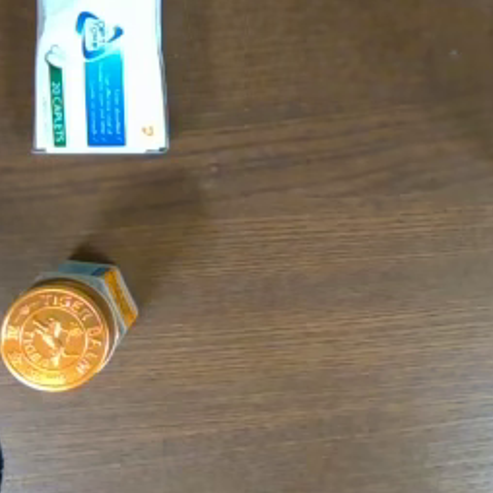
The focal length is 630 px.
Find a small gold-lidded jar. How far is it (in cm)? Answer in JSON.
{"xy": [70, 317], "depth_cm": 22.1}
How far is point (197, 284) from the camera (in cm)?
27.8
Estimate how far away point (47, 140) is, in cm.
24.0
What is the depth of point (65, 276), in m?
0.239
